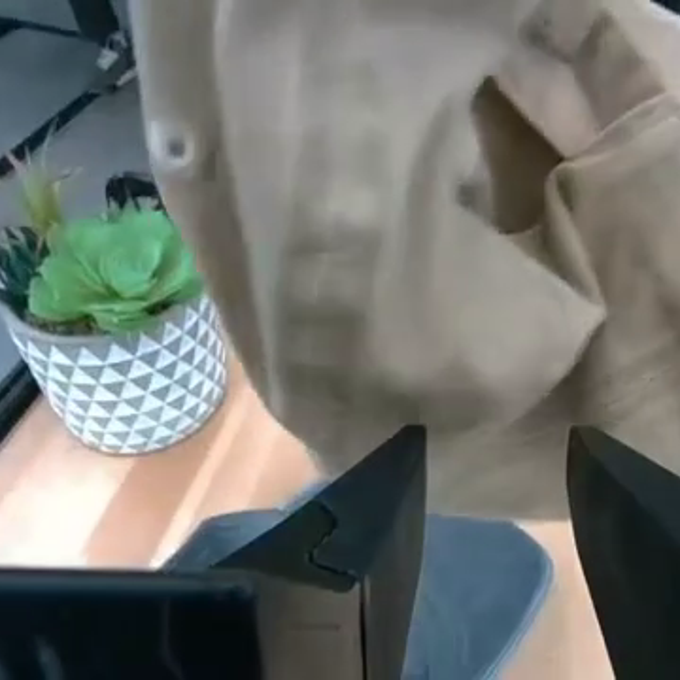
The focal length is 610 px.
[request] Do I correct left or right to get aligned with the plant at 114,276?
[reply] Left.
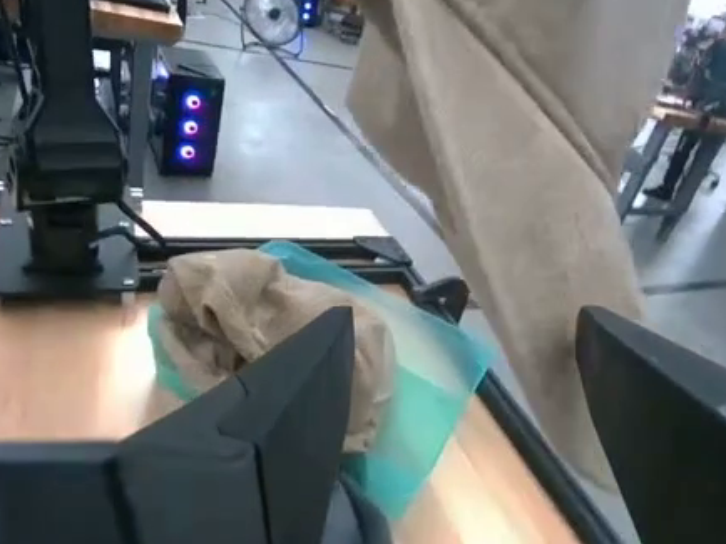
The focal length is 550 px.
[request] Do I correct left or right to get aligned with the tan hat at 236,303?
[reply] Left.
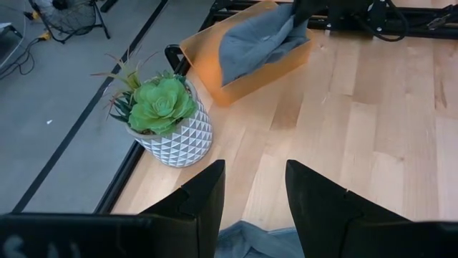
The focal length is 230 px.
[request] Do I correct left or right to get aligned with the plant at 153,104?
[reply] Left.
